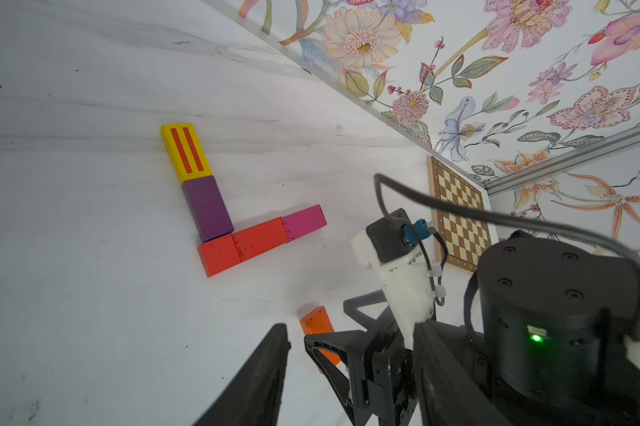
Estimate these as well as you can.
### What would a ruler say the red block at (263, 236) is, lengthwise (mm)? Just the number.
55

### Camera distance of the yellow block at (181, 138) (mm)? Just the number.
256

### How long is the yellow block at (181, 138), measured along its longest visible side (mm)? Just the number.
56

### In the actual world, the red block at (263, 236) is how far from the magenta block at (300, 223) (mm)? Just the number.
50

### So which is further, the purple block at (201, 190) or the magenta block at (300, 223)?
magenta block

